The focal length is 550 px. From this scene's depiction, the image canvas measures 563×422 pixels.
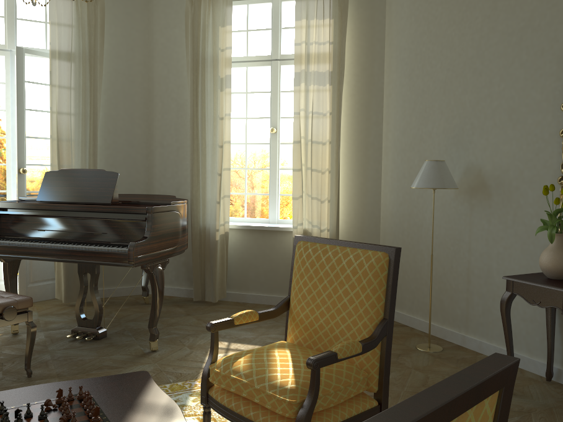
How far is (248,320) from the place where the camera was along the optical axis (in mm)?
2769

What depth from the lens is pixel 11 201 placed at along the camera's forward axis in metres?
4.74

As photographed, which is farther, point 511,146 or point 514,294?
point 511,146

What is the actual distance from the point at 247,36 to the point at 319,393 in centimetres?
487

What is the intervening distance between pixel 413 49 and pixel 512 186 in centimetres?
171

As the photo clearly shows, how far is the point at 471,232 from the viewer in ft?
14.8

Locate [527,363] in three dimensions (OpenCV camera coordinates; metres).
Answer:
(1.81, 1.12, 4.04)

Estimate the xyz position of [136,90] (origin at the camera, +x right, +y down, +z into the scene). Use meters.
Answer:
(-1.65, -1.37, 6.26)

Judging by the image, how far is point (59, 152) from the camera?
569 cm

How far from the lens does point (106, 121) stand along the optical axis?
614 centimetres

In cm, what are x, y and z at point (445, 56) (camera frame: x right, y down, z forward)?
(142, -134, 475)

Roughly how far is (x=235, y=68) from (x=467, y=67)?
2776 mm

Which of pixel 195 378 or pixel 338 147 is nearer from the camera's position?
pixel 195 378

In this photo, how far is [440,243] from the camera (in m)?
4.84

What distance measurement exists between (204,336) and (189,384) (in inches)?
43.8

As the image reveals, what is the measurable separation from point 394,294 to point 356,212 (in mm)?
3192

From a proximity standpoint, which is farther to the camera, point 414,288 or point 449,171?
point 414,288

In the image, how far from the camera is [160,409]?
214 centimetres

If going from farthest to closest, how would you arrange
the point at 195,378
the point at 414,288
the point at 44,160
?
the point at 44,160 > the point at 414,288 > the point at 195,378

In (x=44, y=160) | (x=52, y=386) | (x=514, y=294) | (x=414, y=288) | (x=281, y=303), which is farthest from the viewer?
(x=44, y=160)

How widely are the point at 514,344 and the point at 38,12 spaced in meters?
5.77

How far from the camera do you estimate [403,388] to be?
3668mm

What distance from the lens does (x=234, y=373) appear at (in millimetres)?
2429
